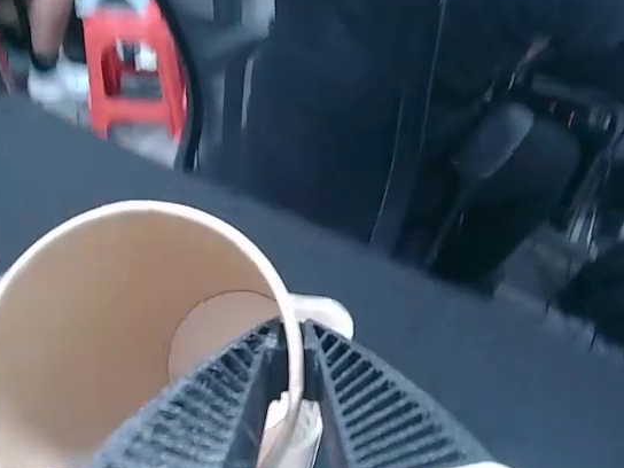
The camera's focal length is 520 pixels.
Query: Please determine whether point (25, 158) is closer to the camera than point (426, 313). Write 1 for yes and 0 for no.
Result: 0
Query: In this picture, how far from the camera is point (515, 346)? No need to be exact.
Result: That's 38 cm.
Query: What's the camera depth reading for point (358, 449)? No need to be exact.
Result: Roughly 9 cm from the viewpoint.
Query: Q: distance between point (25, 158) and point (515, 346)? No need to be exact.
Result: ~47 cm
